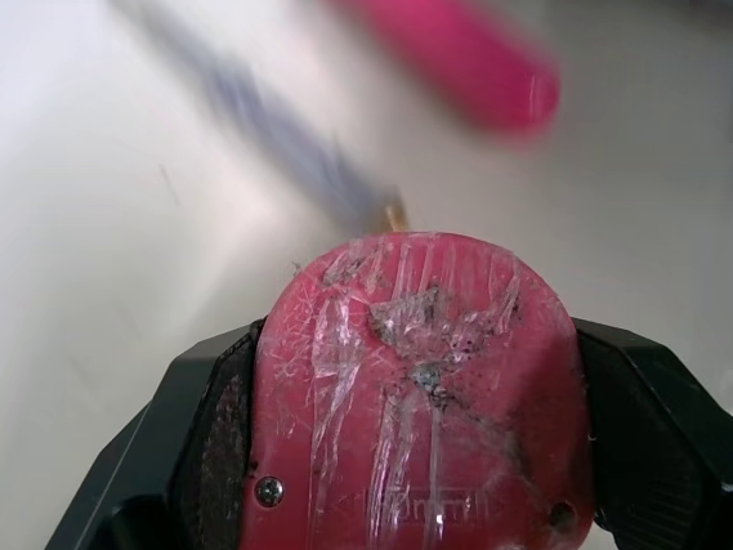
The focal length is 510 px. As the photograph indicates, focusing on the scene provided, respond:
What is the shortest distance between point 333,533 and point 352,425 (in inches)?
0.62

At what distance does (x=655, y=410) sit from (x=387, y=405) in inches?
1.45

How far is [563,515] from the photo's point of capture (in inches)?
2.93

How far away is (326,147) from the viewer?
131 millimetres

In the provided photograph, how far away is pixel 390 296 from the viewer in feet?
0.282

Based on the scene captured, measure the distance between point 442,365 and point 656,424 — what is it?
30mm

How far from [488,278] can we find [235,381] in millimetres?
45

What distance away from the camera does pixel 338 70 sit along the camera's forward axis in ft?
0.451

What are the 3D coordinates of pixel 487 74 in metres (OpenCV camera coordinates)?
(0.030, -0.049, 0.126)

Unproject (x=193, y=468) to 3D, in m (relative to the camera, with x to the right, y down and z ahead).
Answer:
(-0.021, 0.024, 0.061)

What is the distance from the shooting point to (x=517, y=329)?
83 mm

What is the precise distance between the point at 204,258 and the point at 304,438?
0.211 feet

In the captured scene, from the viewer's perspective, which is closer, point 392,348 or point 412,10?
point 392,348

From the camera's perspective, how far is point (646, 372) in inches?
2.81

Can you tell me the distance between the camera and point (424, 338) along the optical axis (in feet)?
0.271

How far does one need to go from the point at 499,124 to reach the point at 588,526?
9.3 cm

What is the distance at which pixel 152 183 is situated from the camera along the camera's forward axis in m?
0.131

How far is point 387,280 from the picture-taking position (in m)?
0.087

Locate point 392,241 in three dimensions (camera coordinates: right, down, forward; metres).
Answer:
(0.005, -0.006, 0.090)
